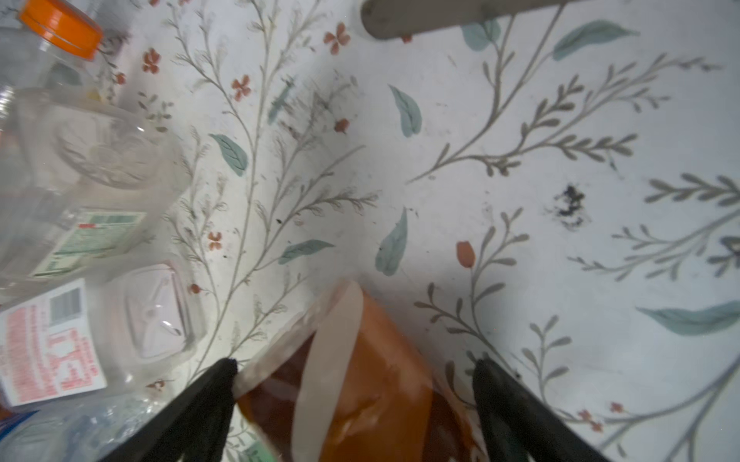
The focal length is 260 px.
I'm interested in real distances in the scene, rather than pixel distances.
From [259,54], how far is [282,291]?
127 millimetres

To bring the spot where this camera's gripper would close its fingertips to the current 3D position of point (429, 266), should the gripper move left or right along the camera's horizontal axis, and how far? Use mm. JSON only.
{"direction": "right", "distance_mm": 35}

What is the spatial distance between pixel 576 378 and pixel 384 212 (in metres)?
0.101

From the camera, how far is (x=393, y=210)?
0.413 feet

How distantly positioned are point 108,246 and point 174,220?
0.036 m

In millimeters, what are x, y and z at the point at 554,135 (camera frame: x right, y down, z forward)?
(80, -34, 105)

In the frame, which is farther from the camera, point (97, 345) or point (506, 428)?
point (97, 345)

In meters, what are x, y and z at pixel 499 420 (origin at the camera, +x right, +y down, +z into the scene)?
(0.045, 0.057, 0.081)

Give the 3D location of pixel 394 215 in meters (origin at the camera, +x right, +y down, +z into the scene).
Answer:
(0.018, -0.004, 0.126)

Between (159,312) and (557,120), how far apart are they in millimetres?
209

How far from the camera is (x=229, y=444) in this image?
15.8cm

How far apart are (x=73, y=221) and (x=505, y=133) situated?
0.203 metres

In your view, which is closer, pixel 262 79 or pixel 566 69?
pixel 566 69

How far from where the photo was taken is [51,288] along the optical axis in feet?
0.451

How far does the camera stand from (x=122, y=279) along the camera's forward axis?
0.132m

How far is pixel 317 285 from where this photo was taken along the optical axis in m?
0.139

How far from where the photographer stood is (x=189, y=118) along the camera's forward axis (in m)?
0.165

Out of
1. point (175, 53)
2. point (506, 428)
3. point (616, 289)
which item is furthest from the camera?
point (175, 53)

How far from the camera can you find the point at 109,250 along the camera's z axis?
0.522ft

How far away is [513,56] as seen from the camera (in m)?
0.110

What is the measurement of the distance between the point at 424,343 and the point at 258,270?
0.097m

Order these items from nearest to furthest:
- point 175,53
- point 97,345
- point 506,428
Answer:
point 506,428, point 97,345, point 175,53

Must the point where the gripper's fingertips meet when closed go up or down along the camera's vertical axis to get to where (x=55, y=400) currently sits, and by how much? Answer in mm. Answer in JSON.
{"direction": "down", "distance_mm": 39}

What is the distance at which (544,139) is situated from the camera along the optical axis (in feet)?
0.350

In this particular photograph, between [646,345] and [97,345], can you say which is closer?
[646,345]

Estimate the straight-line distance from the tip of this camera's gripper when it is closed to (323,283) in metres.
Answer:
0.051

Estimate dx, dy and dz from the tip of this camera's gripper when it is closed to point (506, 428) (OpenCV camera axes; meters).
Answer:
(0.047, 0.008, -0.015)
